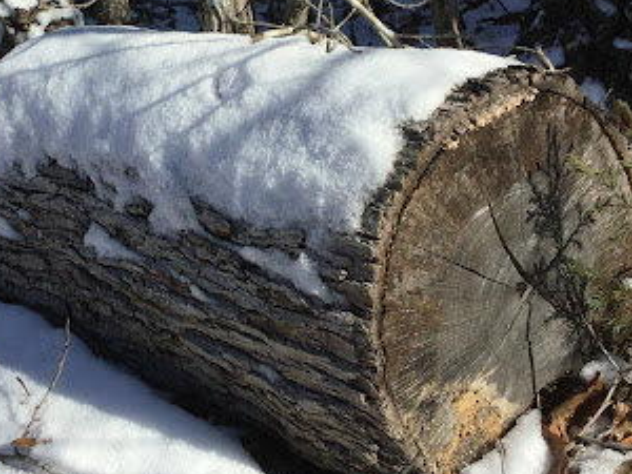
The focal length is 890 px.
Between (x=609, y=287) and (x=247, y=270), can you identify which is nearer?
(x=247, y=270)

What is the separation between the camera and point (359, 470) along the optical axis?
6.72 feet

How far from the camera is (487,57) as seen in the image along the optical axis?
2.02 meters

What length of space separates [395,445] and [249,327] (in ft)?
1.30

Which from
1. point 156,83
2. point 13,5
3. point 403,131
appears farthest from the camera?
point 13,5

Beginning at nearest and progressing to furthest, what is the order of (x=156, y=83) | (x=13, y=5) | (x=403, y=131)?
(x=403, y=131)
(x=156, y=83)
(x=13, y=5)

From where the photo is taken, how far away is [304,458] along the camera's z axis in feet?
7.10

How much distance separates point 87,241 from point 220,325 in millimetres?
467

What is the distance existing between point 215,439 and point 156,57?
95 cm

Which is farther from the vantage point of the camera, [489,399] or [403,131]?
[489,399]

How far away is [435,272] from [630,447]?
0.65 meters

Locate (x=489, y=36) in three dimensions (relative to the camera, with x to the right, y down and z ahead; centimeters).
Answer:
(92, -108, 486)

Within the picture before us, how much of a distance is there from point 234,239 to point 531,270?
0.70 m

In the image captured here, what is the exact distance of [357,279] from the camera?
179 centimetres

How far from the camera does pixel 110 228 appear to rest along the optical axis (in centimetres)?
222

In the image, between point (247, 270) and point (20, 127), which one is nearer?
point (247, 270)

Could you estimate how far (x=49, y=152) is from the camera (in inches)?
91.1

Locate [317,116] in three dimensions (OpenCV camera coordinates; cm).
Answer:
(0, -25, 186)

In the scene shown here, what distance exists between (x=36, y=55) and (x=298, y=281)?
1143mm

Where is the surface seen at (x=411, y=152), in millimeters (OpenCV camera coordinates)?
(183, -165, 1762)

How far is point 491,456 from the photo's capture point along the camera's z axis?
7.20 feet

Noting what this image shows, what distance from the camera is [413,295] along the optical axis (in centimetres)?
187

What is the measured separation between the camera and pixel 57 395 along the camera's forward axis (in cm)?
229
